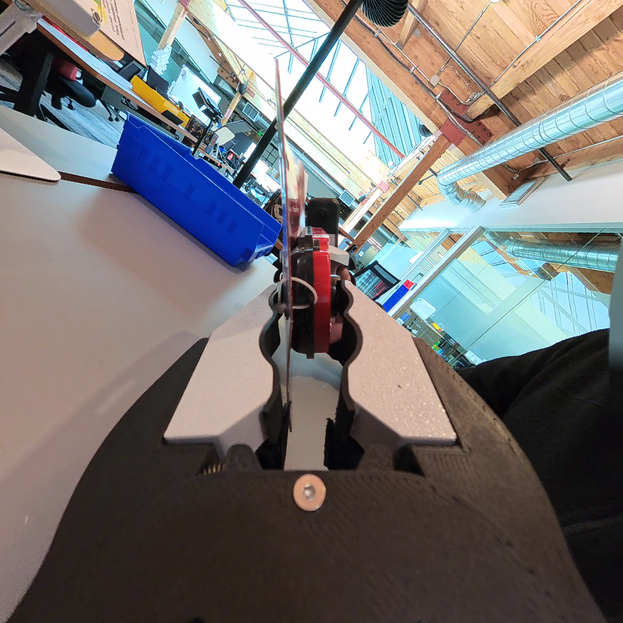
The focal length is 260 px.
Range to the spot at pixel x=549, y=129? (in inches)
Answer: Somewhere near 81.7 inches.
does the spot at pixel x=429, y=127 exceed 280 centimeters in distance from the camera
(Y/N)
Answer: Y
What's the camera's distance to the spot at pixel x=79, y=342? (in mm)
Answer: Approximately 184 millimeters.
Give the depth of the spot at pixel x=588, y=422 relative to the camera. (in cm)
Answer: 26.5 centimeters from the camera.
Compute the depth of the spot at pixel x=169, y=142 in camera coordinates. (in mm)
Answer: About 548 millimeters from the camera.
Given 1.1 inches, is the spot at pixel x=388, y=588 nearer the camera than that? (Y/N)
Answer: N
